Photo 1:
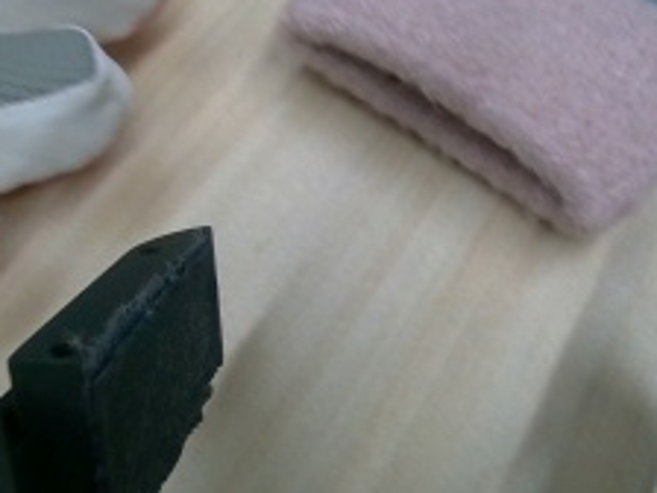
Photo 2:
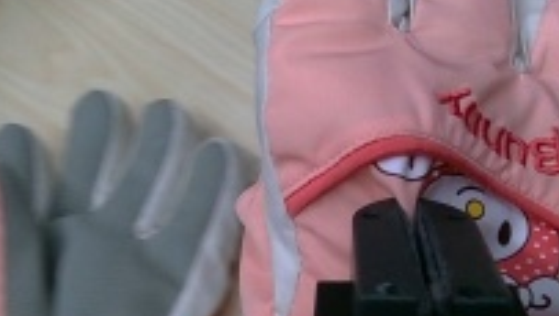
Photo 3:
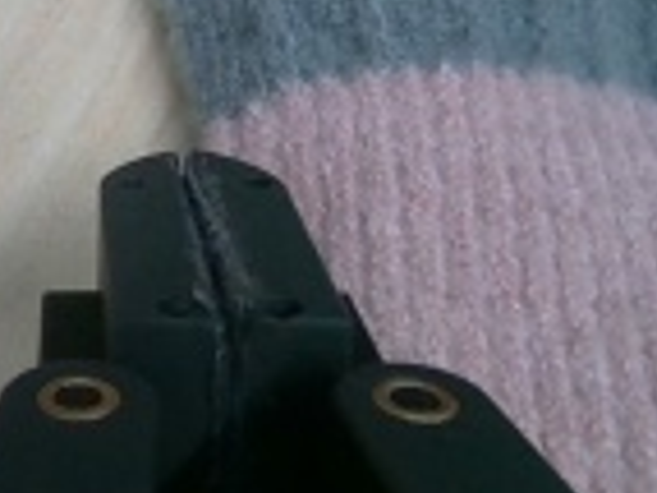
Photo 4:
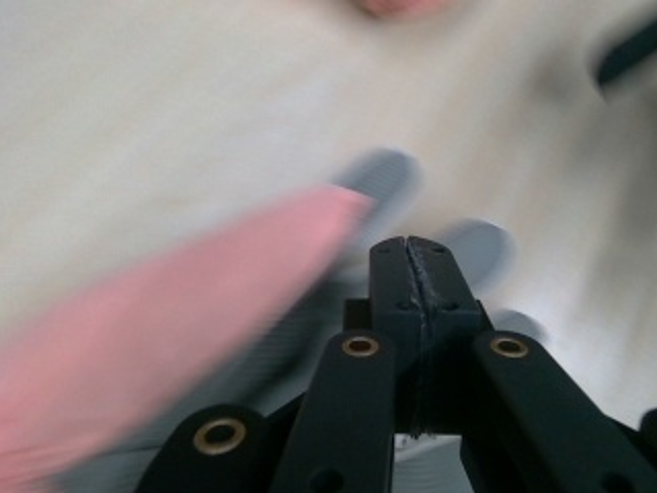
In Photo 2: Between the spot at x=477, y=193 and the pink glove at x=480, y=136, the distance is 11 millimetres.
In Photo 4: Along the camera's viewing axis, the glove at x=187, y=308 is 155 millimetres out.
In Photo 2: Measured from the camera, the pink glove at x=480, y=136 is 104 millimetres away.
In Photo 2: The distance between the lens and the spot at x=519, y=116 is 107 millimetres.
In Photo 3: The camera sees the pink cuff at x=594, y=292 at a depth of 134 millimetres.
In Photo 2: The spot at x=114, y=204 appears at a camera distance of 251 millimetres.
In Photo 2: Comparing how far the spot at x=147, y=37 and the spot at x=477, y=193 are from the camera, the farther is the spot at x=147, y=37.
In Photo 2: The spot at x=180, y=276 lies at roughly 236 millimetres from the camera.
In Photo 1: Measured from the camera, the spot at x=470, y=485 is 103 millimetres away.
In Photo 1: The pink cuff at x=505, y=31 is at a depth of 120 millimetres.
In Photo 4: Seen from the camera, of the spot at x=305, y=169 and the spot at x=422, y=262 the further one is the spot at x=305, y=169.
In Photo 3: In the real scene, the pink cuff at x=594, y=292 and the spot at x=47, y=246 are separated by 67 millimetres, point to point.
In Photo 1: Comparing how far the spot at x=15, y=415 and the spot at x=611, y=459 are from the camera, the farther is the spot at x=611, y=459.
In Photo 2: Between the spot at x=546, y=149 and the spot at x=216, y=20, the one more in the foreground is the spot at x=546, y=149.
